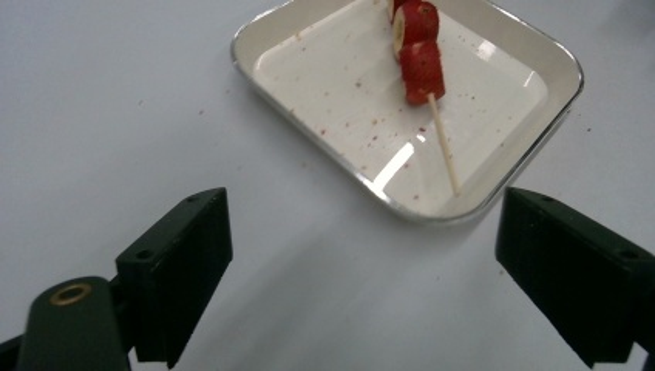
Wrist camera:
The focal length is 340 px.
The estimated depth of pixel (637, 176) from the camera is 17.3 centimetres.
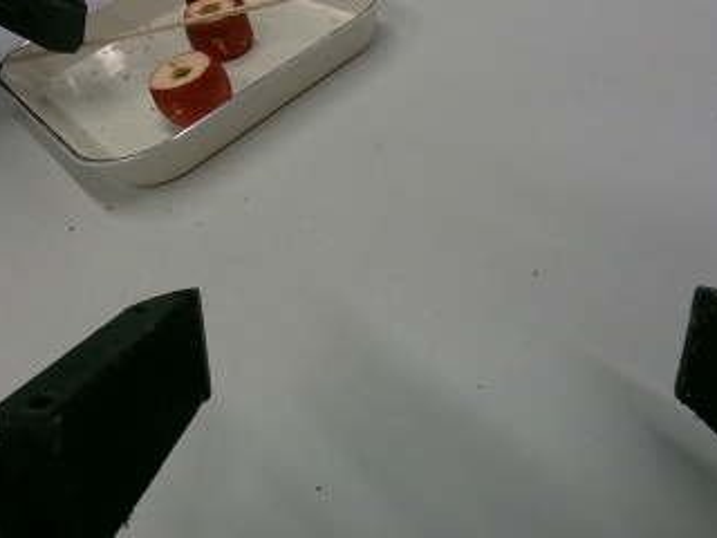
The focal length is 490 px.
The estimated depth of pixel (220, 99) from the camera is 19.9 centimetres.
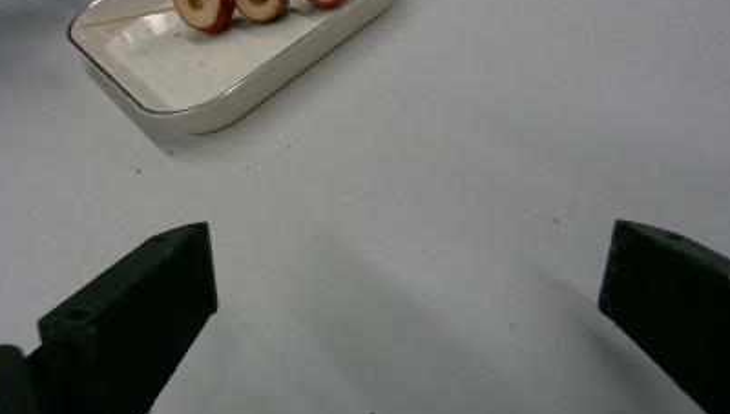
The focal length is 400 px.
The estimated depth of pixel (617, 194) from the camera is 12.3 centimetres.
